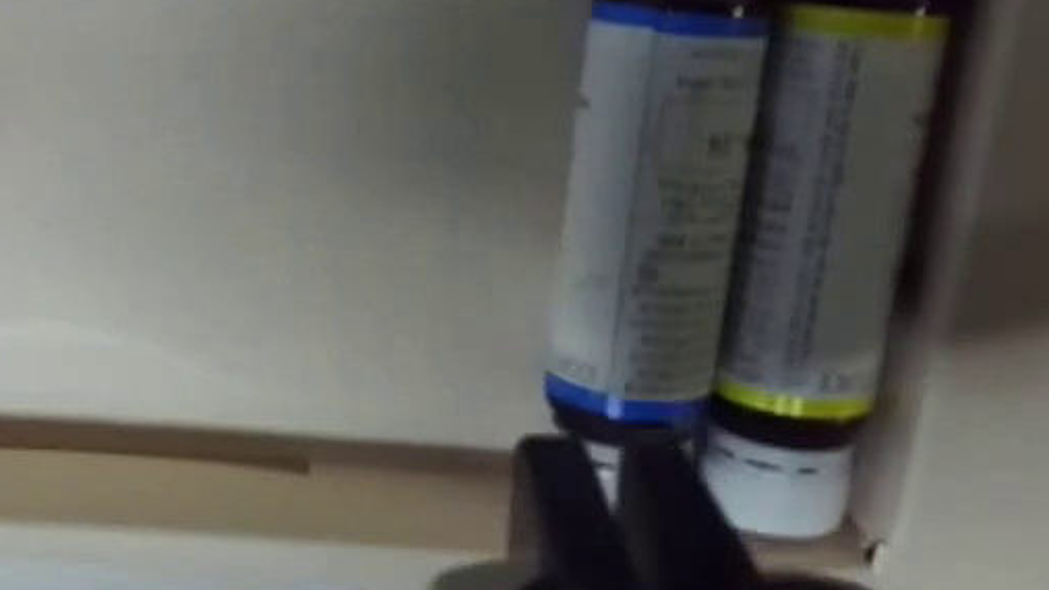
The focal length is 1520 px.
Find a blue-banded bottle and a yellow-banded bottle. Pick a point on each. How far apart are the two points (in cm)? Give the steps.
Blue-banded bottle: at (658, 201), depth ≈ 19.7 cm
Yellow-banded bottle: at (830, 212), depth ≈ 20.1 cm
Gap across the image ≈ 2.3 cm
Depth gap = 20.1 − 19.7 = 0.4 cm
Straight-line distance = √(gap across the image² + depth gap²) = √(2.3² + 0.4²) = 2.3 cm
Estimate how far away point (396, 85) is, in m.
0.213
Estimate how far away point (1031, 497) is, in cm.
21.5
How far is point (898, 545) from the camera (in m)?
0.216
